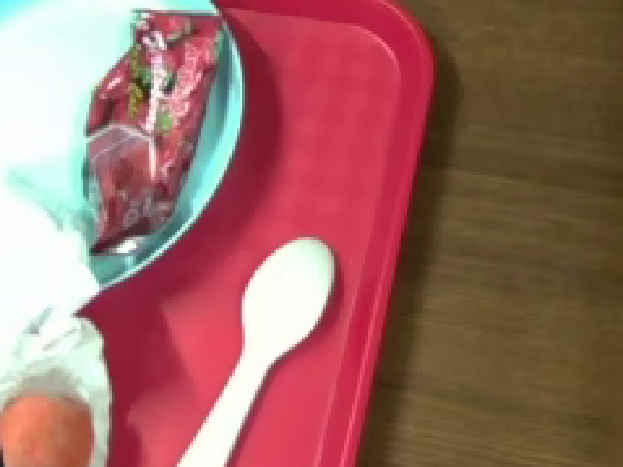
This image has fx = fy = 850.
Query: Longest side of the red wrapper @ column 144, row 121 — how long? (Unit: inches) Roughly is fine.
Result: Probably 4 in.
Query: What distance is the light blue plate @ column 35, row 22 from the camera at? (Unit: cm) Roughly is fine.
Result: The camera is 43 cm from the light blue plate @ column 35, row 22.
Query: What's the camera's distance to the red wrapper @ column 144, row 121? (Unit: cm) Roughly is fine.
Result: 38 cm from the camera.
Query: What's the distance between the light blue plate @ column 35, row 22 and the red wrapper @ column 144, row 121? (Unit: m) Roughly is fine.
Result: About 0.10 m.
